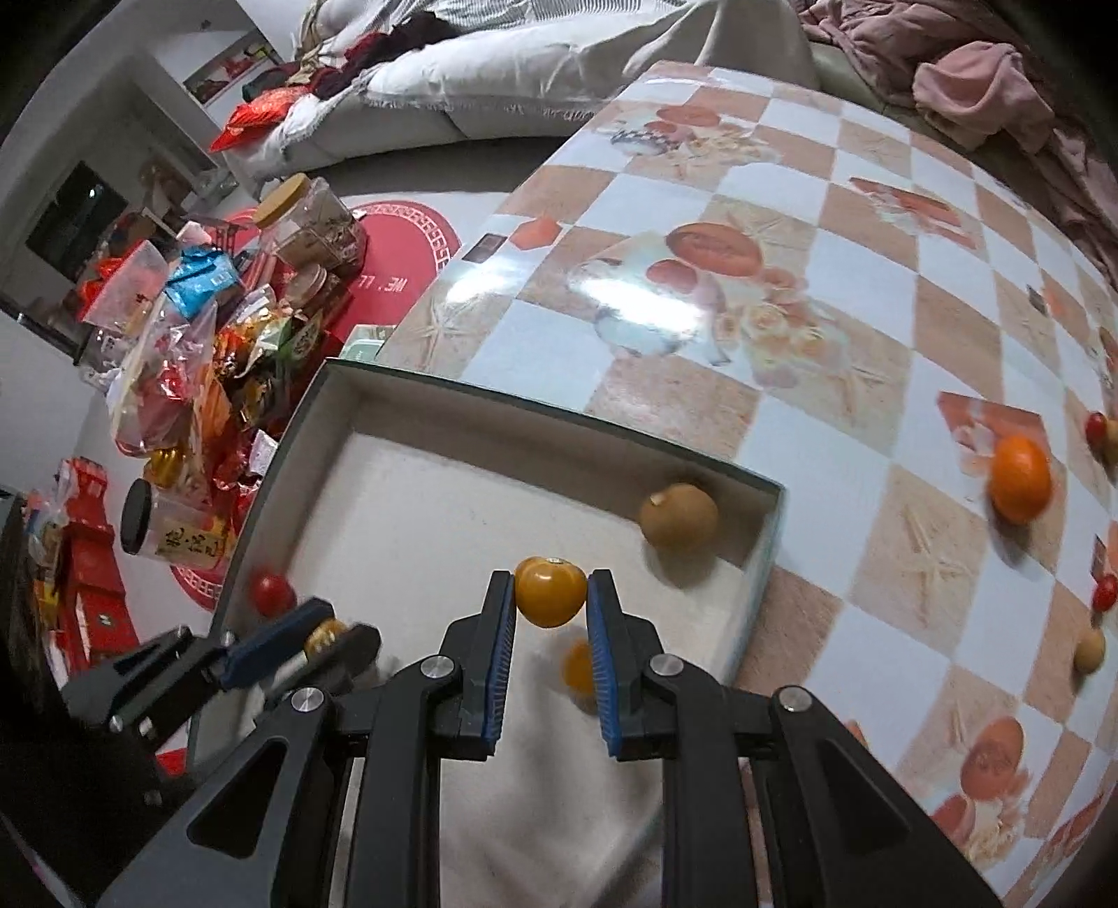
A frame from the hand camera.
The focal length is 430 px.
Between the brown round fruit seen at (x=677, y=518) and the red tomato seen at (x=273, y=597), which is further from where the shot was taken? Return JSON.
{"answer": "red tomato"}

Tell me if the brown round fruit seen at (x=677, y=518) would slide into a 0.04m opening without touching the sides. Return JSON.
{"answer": true}

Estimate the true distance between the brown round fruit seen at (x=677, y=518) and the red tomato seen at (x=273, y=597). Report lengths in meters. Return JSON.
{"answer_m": 0.18}

